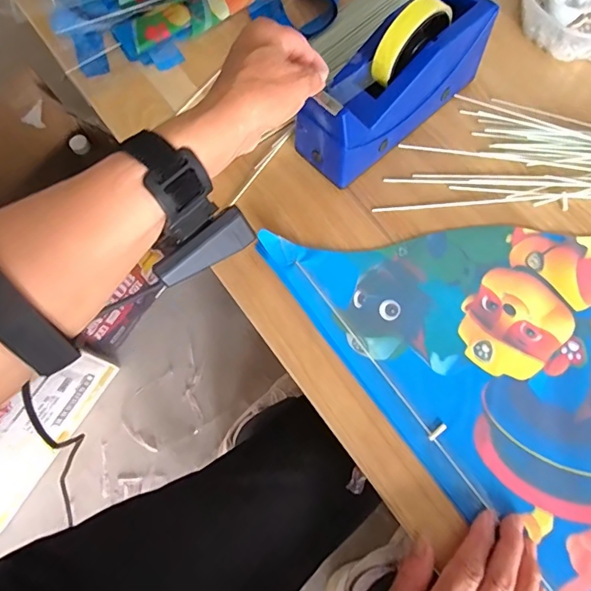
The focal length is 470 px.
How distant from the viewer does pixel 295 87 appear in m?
0.298

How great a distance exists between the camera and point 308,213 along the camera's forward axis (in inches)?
17.53

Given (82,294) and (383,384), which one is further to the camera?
(383,384)

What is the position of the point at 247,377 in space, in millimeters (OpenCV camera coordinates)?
(-91, 153, 916)

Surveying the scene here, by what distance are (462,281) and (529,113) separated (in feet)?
0.655

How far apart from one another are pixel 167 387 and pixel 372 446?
0.605m

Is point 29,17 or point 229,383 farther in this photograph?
point 229,383

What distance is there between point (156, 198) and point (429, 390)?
0.265 meters

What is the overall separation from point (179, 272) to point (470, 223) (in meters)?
0.280

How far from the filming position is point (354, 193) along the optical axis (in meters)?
0.450

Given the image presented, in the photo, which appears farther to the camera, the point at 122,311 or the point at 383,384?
the point at 122,311

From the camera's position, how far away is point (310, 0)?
532 mm

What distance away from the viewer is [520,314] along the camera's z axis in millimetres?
411

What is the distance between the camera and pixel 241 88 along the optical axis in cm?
28.1

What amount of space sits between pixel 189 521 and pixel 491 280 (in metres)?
0.323

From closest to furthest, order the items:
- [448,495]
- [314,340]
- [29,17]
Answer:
[448,495], [314,340], [29,17]

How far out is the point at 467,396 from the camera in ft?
1.283

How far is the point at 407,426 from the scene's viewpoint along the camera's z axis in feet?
1.279

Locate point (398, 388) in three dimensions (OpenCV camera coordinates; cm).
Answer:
(8.6, 7.6, 39.8)

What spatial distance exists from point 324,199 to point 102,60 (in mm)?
306

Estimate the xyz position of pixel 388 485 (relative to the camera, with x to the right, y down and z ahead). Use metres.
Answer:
(0.072, 0.145, 0.378)

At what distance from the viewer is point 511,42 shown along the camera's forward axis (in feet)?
1.696

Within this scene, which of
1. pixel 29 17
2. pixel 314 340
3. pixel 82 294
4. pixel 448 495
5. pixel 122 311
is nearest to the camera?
pixel 82 294
